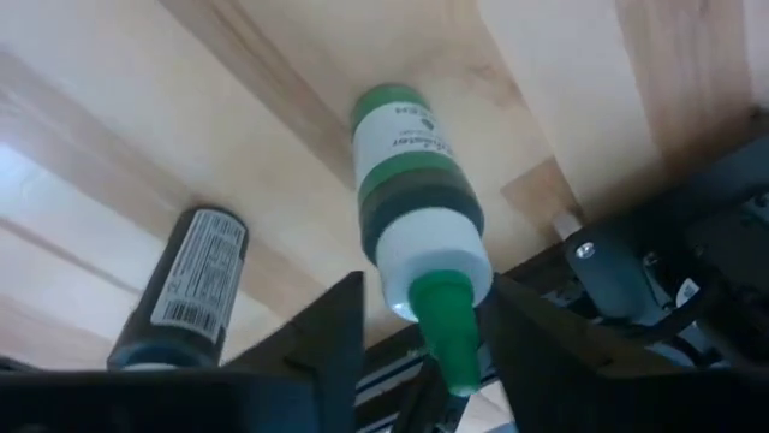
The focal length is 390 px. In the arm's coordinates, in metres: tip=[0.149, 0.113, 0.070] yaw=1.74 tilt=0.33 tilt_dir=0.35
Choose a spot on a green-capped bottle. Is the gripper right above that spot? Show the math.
Green-capped bottle: pixel (415, 217)
Where the gripper would land: (399, 142)
Error right in the picture ≈ -0.004 m
Error up in the picture ≈ 0.024 m, after correcting for the viewing angle (in raw pixels, the point is below the landing spot)
Picture right, in the arm's axes = (cos(yaw), sin(yaw)) = (cos(1.74), sin(1.74)) = (-0.168, 0.986)
Picture up, in the arm's axes = (-sin(yaw), cos(yaw)) = (-0.986, -0.168)
Move = error right × picture right + error up × picture up = -0.004 × (-0.168, 0.986) + 0.024 × (-0.986, -0.168) = (-0.023, -0.008) m
Target = tip + move = (0.149, 0.113) + (-0.023, -0.008) = (0.126, 0.105) m
Distance to move = √((-0.023)² + (-0.008)²) = 0.024 m
Lined up (within 0.02 m)? 0.024 ≥ 0.02, so no
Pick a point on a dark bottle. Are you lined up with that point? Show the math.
Dark bottle: pixel (182, 289)
Where the gripper would land: (399, 142)
Error right in the picture ≈ -0.085 m
Error up in the picture ≈ -0.026 m
Picture right, in the arm's axes = (cos(yaw), sin(yaw)) = (cos(1.74), sin(1.74)) = (-0.168, 0.986)
Picture up, in the arm's axes = (-sin(yaw), cos(yaw)) = (-0.986, -0.168)
Move = error right × picture right + error up × picture up = -0.085 × (-0.168, 0.986) + (-0.026) × (-0.986, -0.168) = (0.040, -0.079) m
Target = tip + move = (0.149, 0.113) + (0.040, -0.079) = (0.189, 0.034) m
Distance to move = √(0.040² + (-0.079)²) = 0.089 m
Lined up (within 0.02 m)? 0.089 ≥ 0.02, so no
